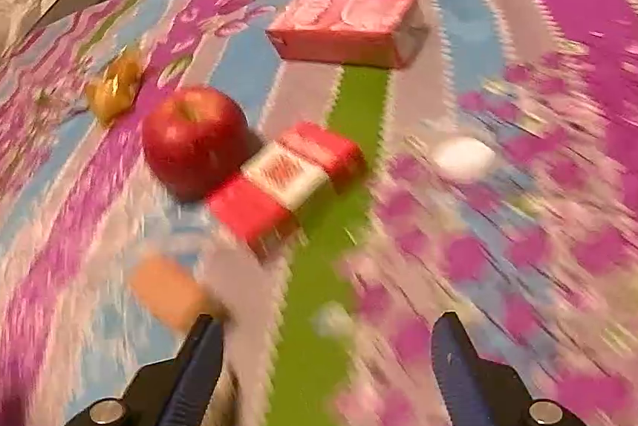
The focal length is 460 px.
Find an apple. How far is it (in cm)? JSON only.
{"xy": [194, 138], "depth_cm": 29.0}
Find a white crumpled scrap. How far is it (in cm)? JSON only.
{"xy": [466, 157], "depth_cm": 25.7}
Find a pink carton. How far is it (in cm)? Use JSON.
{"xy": [347, 27], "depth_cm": 34.2}
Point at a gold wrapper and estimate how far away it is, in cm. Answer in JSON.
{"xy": [116, 86], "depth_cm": 43.5}
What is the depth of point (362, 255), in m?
0.240
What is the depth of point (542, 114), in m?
0.255
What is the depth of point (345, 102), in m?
0.334
